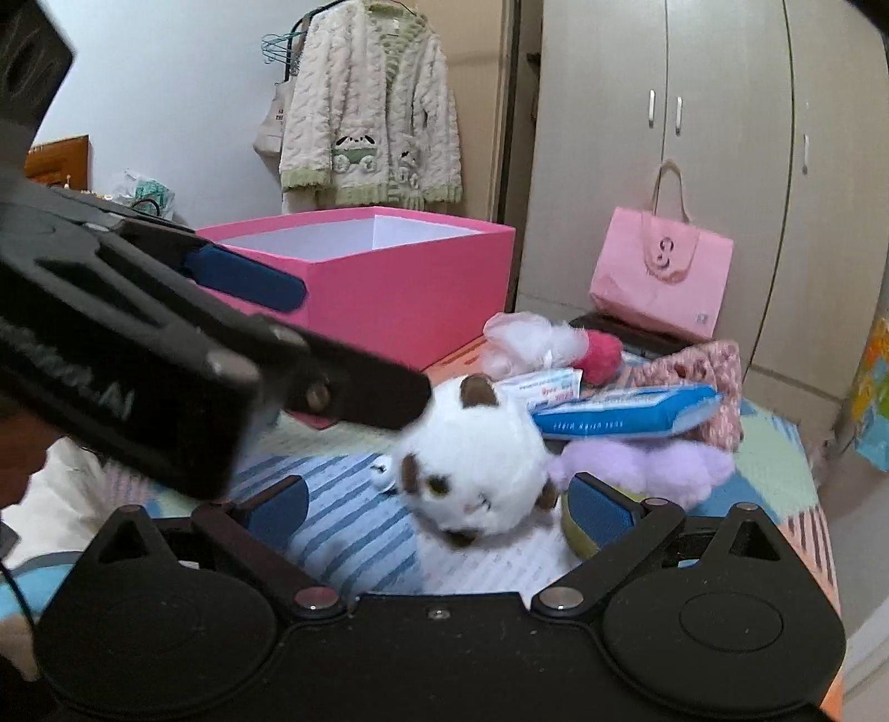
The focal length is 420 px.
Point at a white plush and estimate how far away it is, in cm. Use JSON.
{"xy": [470, 465], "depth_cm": 15.5}
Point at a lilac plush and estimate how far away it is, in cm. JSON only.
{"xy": [677, 470], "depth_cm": 16.8}
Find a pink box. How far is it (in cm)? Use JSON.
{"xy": [405, 286], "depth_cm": 27.2}
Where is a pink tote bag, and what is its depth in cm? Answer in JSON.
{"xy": [662, 274], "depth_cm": 83.6}
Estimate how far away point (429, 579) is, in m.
0.16
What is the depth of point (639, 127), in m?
0.81
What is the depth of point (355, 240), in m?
0.49
